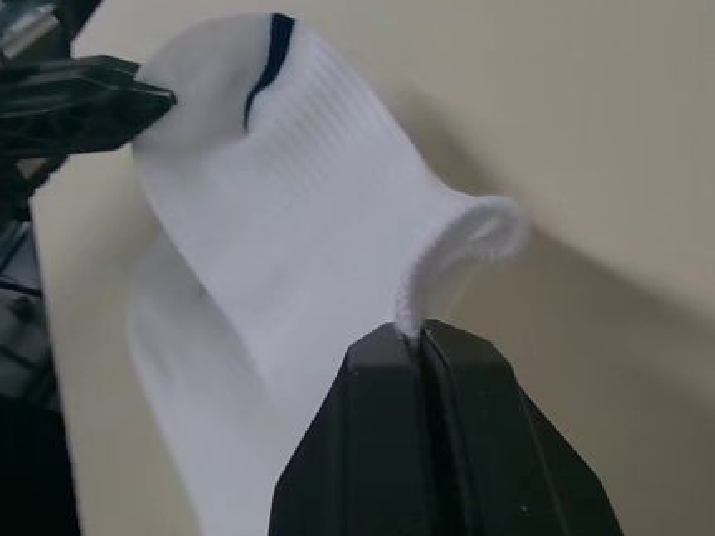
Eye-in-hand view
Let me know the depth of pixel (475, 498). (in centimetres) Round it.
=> 6 cm
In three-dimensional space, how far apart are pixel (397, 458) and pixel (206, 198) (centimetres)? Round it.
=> 17 cm
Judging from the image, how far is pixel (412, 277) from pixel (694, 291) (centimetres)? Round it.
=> 9 cm
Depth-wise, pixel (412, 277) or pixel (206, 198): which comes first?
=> pixel (412, 277)
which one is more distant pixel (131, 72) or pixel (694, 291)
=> pixel (131, 72)
